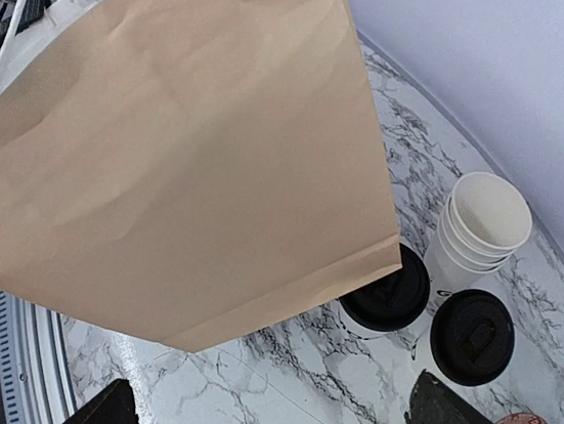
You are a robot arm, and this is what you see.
| lens-to-pixel [93, 346] distance | 386 mm. |
| line length pixel [93, 346] to pixel [41, 12] | 390 mm. |
| distance from camera to pixel [428, 93] | 627 mm. |
| dist pixel [417, 297] to pixel [411, 100] | 446 mm. |
| farther from lens, pixel [417, 297] or pixel [482, 394] | Pixel [482, 394]. |
